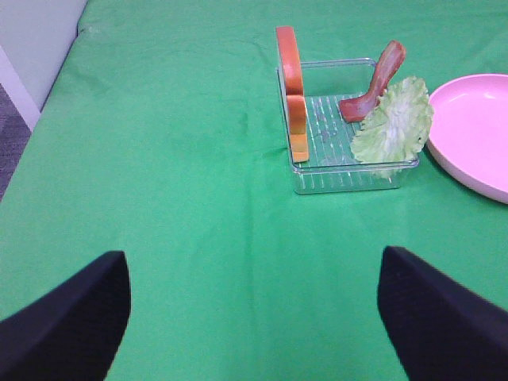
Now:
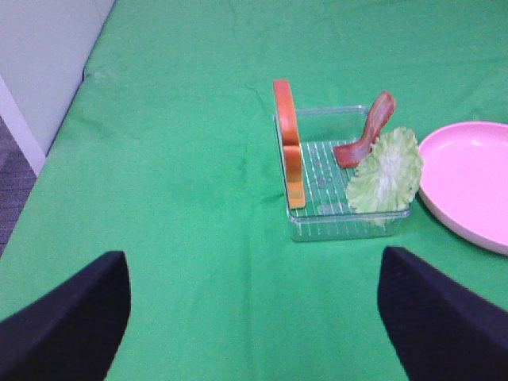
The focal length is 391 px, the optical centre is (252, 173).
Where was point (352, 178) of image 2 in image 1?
[357, 132]
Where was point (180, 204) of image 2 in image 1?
[180, 158]
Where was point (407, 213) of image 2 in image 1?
[415, 163]
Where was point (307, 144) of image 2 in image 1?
[311, 98]
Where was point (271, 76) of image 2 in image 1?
[274, 30]
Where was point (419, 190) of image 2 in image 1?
[428, 142]
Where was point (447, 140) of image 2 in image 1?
[457, 92]
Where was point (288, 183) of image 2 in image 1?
[292, 136]
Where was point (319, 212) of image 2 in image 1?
[323, 165]
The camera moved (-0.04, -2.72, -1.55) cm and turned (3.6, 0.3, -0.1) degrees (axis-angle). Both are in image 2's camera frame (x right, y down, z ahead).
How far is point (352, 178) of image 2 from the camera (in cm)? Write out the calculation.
Same point in image 1: (357, 132)
Lens distortion: small
Corrected for the turn = (357, 132) rotated by (-3.6, -0.3, 0.1) degrees = (354, 157)
Parallax in y = 157 - 178 = -21 px
Pixels from centre = 157 - 173 = -16 px
Depth = (focal length · move down - pixels from centre · move ahead) / parallax = (391 · (-2.72) - (-16) · (-1.55)) / (-21) = (-1063.52 - 24.8) / (-21) = -1088.32 / (-21) = 51.8 cm
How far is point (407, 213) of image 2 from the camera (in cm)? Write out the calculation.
Same point in image 1: (415, 163)
Lens distortion: small
Corrected for the turn = (415, 163) rotated by (-3.6, -0.3, 0.1) degrees = (413, 188)
Parallax in y = 188 - 213 = -25 px
Pixels from centre = 188 - 173 = 15 px
Depth = (focal length · move down - pixels from centre · move ahead) / parallax = (391 · (-2.72) - 15 · (-1.55)) / (-25) = (-1063.52 - (-23.25)) / (-25) = -1040.27 / (-25) = 41.6 cm
